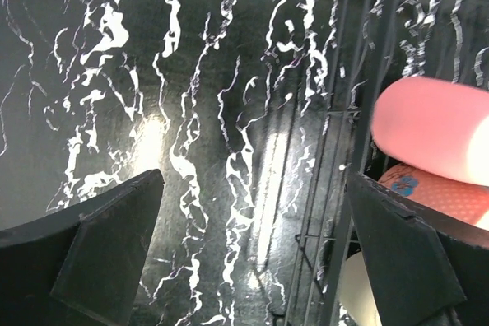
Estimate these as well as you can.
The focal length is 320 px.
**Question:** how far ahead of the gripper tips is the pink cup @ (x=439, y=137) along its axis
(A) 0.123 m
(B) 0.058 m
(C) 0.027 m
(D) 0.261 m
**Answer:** (B)

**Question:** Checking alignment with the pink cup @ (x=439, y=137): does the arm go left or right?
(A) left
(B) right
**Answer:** (B)

